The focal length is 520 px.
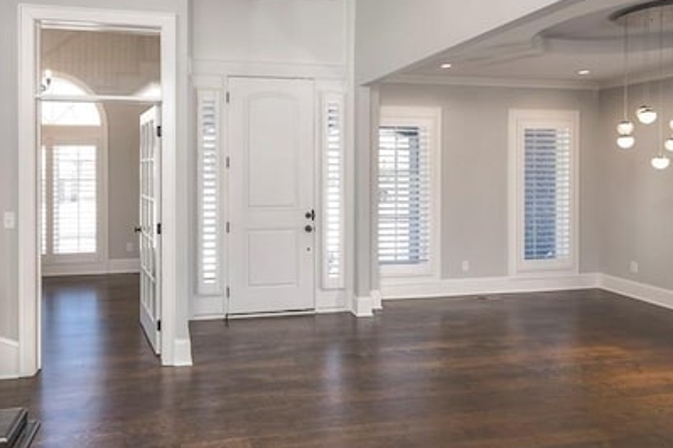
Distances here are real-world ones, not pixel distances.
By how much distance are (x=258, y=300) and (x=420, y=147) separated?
2.67 m

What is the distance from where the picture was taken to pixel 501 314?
5.84 metres

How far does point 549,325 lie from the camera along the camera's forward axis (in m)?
5.50

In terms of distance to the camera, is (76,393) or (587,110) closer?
(76,393)

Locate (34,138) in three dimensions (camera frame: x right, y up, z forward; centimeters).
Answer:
(-225, 63, 354)

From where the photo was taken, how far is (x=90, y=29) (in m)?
3.71

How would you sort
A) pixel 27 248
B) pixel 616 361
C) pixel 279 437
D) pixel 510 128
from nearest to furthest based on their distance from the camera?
pixel 279 437, pixel 27 248, pixel 616 361, pixel 510 128

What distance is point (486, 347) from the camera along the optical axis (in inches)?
187

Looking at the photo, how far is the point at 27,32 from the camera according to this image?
3.43 metres

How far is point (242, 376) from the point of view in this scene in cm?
386

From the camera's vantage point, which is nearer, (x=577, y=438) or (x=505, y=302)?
(x=577, y=438)

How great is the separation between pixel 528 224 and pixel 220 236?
3.92m

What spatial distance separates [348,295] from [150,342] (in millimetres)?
2169

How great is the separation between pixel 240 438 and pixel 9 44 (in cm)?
315

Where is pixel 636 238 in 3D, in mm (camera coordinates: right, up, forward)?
(3459, -128, 6709)

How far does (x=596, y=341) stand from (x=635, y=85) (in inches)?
129

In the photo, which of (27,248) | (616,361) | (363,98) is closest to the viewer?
(27,248)

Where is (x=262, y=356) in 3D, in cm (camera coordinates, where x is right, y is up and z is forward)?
(-62, -107, 429)

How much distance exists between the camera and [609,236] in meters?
7.04

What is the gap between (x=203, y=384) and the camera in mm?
3686

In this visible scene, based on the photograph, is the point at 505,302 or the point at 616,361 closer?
the point at 616,361

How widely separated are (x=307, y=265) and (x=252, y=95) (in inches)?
73.1

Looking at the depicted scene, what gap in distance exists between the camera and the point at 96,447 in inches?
110
